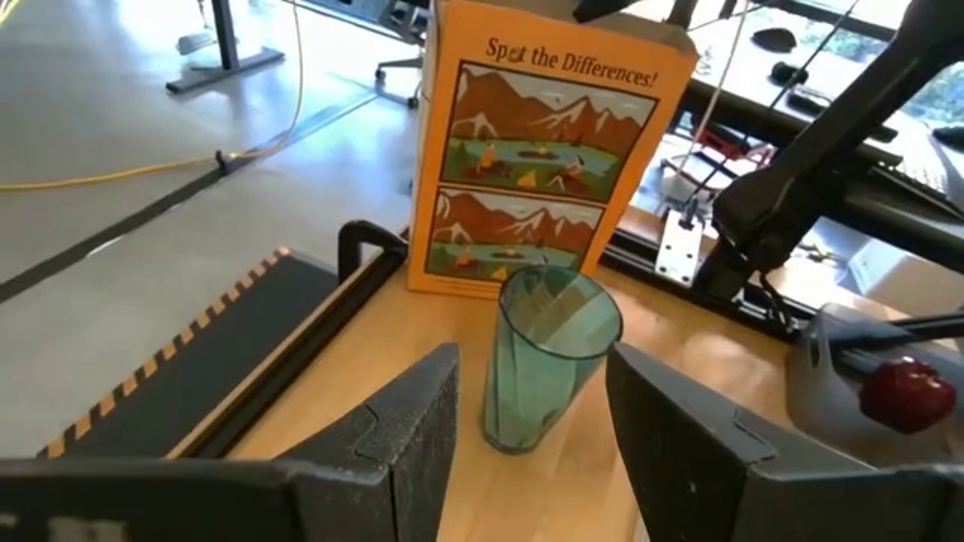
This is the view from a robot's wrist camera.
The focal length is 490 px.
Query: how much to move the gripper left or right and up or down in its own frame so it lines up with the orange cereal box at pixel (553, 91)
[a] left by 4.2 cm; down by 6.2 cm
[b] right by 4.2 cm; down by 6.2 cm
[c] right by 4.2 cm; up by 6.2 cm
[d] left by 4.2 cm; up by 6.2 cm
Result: c
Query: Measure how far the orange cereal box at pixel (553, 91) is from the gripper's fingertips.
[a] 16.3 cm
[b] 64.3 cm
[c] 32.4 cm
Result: c
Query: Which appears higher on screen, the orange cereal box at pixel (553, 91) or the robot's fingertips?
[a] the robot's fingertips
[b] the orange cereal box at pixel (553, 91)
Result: b
